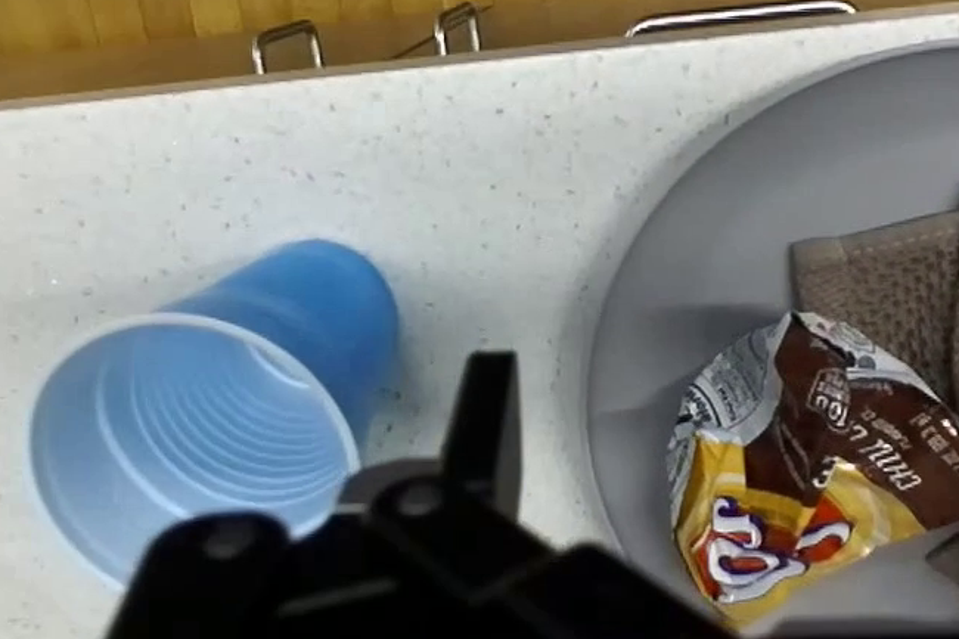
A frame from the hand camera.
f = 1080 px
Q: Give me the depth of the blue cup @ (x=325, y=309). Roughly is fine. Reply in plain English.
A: Looking through the camera, the blue cup @ (x=325, y=309) is about 13 inches away.
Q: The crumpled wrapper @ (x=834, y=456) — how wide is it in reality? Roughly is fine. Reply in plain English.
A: The true width of the crumpled wrapper @ (x=834, y=456) is 4 inches.
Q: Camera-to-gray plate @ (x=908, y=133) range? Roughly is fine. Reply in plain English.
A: From the lens, the gray plate @ (x=908, y=133) is about 14 inches away.
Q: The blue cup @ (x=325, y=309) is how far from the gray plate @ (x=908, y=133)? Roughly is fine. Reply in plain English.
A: Measured point to point, the gray plate @ (x=908, y=133) and the blue cup @ (x=325, y=309) are 8 inches apart.
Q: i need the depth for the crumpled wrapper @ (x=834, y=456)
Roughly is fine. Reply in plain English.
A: The distance from the camera to the crumpled wrapper @ (x=834, y=456) comes out to 14 inches.
